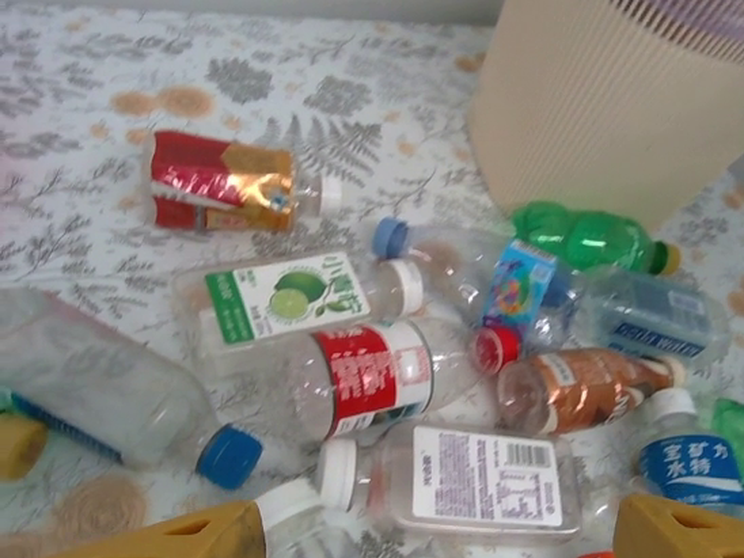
If the image is revealed gradually from the bottom up, which of the white-labelled bottle seen at column 477, row 484 or the green bottle seen at column 584, row 236 appears first? the white-labelled bottle
In top-left-origin pixel coordinates, would checking whether the y of the white-labelled bottle seen at column 477, row 484 is below the y of the green bottle seen at column 584, row 236 numerically return true? no
